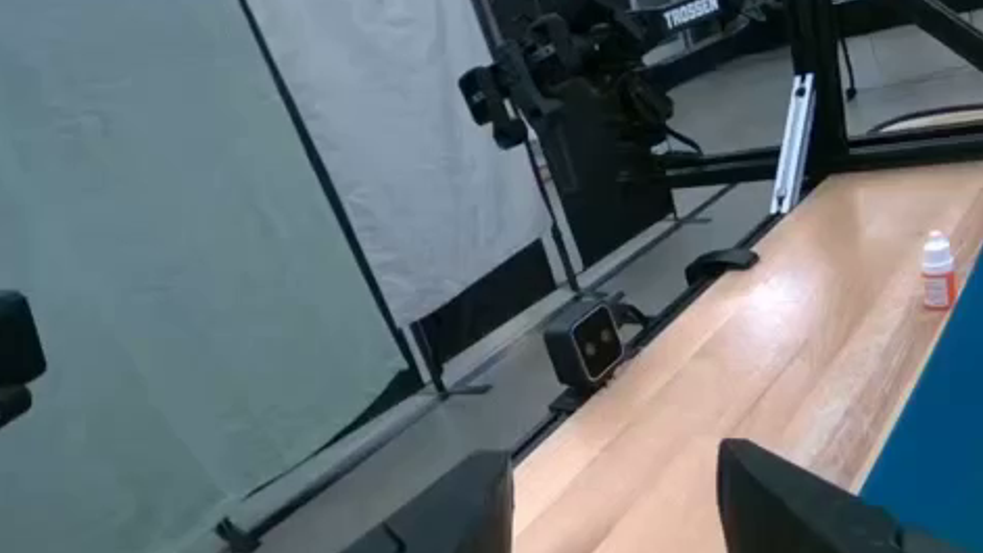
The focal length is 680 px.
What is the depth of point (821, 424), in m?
0.37
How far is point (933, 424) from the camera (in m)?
0.28
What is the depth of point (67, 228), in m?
1.33
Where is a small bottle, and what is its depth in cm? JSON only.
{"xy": [936, 263], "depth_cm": 42.4}
